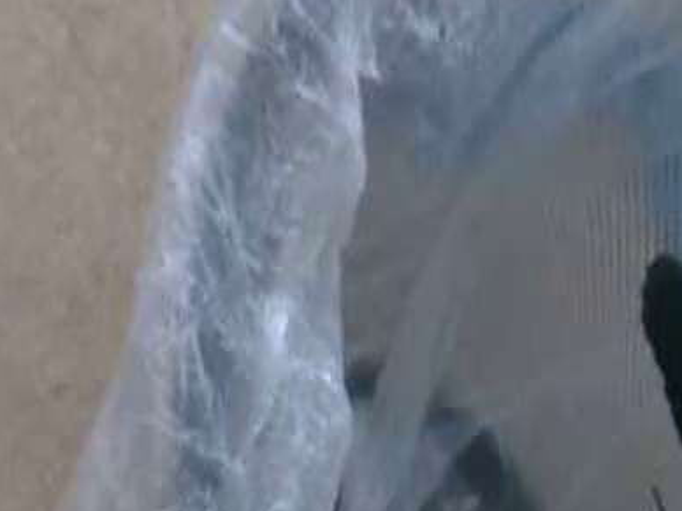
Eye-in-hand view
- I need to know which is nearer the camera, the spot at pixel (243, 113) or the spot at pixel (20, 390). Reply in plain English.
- The spot at pixel (243, 113) is closer to the camera.
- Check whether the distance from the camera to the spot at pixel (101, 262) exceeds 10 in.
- Yes.
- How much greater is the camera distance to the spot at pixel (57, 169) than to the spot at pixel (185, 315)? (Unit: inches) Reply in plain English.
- I'd say 11 in.
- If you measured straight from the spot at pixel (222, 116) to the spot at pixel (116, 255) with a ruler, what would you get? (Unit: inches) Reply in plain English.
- ~11 in
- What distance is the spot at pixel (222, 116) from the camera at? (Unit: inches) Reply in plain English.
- Around 6 in.
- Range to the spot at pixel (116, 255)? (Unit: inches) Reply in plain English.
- Its depth is about 17 in.
